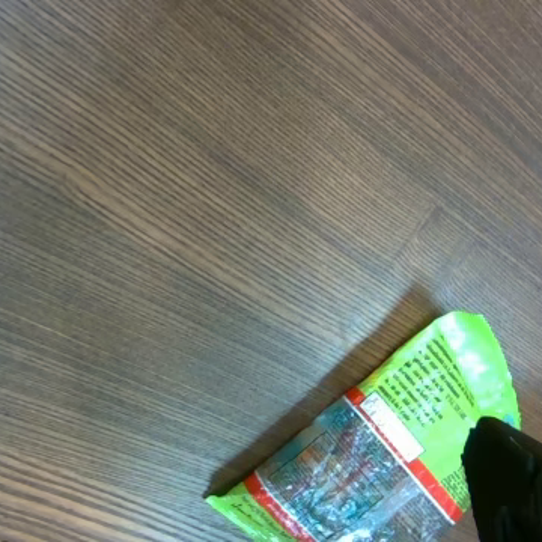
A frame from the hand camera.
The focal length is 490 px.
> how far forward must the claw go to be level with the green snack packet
about 12.3 centimetres
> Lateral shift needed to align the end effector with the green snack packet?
right 7.7 centimetres
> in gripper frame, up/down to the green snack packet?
down 15.3 centimetres
